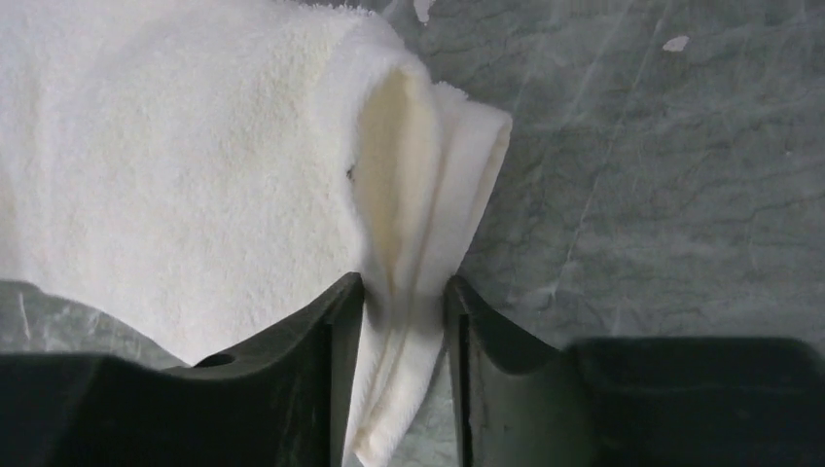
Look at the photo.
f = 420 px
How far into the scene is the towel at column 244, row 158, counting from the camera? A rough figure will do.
15 cm.
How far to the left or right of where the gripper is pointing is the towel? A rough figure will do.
6 cm left.
